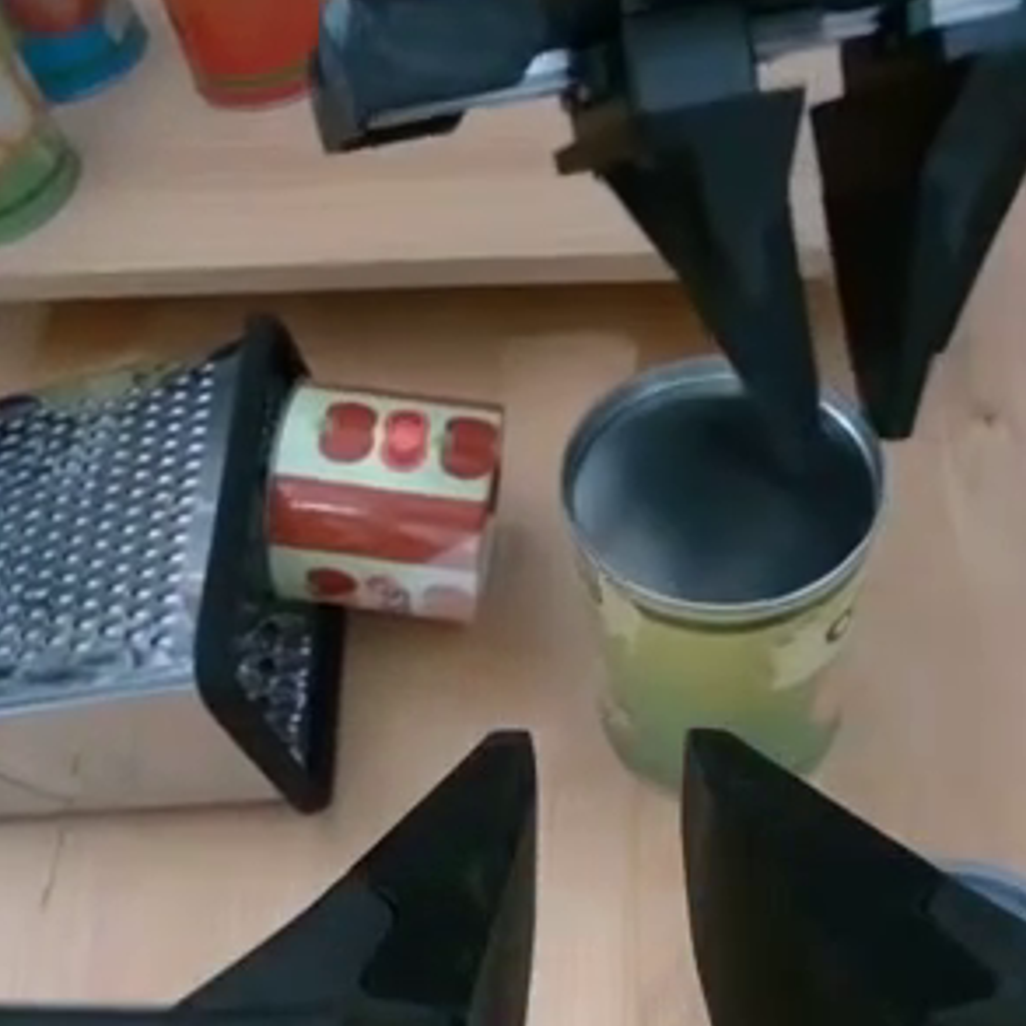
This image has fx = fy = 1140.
What is the depth value of the small tomato can (cm)? A rough figure will do. Answer in a sentence.

Looking through the camera, the small tomato can is about 30 cm away.

Would you say the small tomato can is wider than 10 cm? Write 1 for yes and 0 for no.

0

